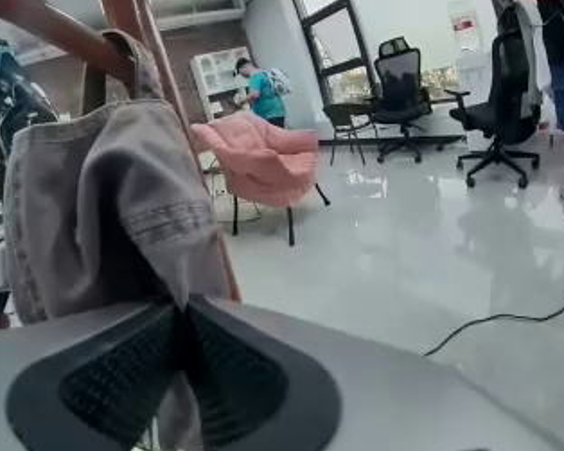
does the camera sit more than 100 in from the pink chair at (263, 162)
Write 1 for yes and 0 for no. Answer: 0
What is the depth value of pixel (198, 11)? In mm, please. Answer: 3284 mm.
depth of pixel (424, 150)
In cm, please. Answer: 279.0 cm.
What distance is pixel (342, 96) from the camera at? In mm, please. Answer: 3882 mm.
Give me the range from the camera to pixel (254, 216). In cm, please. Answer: 226.4 cm.
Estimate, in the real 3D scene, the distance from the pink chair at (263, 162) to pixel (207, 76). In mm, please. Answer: 3004 mm.
